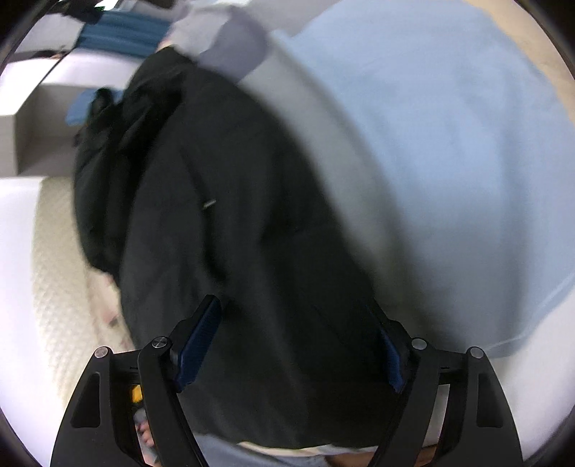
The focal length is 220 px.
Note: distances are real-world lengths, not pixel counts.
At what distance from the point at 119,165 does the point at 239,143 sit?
0.732 ft

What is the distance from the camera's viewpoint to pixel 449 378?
0.171 feet

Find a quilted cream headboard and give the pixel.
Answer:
[57, 270]

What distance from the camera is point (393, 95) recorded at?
0.08 m

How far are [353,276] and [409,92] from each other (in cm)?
9.8

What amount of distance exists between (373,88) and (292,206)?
0.258 ft

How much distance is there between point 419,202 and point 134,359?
137 millimetres

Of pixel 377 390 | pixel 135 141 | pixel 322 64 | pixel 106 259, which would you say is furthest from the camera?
pixel 106 259

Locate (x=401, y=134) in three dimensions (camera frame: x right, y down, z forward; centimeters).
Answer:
(5.3, -4.8, 8.3)

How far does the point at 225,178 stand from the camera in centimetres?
13.6

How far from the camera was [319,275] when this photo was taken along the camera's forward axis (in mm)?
104

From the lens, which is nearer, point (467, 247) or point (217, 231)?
point (467, 247)

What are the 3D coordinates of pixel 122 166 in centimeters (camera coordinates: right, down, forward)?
(-22.7, -10.1, 23.3)

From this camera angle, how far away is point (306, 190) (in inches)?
4.63

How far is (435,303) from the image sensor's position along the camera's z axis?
0.267 ft

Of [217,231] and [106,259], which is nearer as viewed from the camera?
[217,231]

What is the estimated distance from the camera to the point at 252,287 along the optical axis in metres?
0.11

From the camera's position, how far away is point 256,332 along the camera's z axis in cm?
10.4
